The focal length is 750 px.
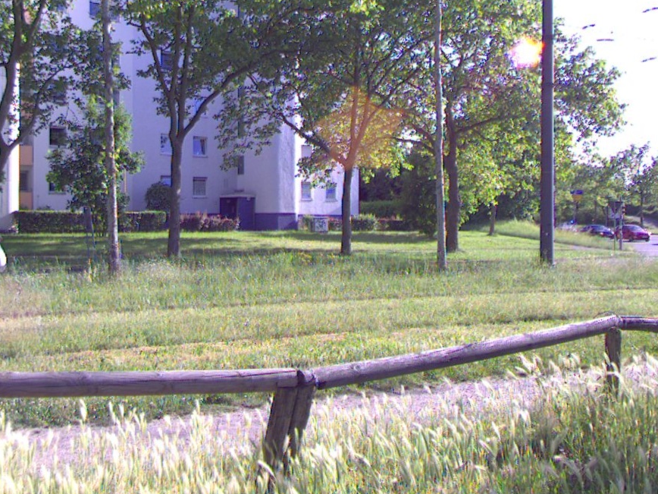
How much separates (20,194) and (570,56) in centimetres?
3090

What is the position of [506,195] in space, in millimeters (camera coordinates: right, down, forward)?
(15583, -4504, 69405)

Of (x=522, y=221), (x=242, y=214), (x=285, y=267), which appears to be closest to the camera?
(x=285, y=267)

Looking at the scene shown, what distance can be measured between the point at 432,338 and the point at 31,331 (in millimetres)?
4154

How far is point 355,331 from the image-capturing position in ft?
28.5

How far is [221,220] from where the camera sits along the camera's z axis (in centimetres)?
4749

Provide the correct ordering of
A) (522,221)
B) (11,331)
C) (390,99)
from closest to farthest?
(11,331) → (390,99) → (522,221)

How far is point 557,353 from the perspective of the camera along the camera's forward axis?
796 cm

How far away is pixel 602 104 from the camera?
111 feet

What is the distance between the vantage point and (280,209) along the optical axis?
2046 inches

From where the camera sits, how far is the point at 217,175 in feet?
174

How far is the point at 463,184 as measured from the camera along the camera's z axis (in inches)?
1738

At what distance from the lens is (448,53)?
121 ft

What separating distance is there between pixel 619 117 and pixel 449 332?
28.1m

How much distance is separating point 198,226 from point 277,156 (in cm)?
1164

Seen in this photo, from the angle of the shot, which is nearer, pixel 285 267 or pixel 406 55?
pixel 285 267

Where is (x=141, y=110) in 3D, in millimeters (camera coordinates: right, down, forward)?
(-12614, -8802, 48736)

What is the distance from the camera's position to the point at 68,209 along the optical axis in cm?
4023

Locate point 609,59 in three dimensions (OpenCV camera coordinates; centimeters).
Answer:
(1176, -770, 3348)

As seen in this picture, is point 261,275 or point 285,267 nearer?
point 261,275

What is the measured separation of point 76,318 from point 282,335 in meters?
2.40

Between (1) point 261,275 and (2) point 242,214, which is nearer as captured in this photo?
(1) point 261,275

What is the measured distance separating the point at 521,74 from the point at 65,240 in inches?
772
